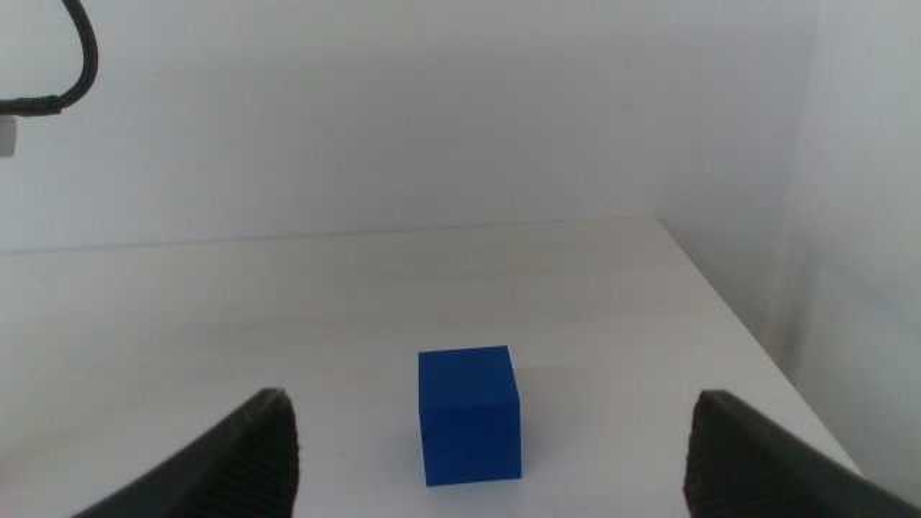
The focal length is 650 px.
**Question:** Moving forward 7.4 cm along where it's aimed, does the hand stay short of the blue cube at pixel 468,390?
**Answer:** Yes.

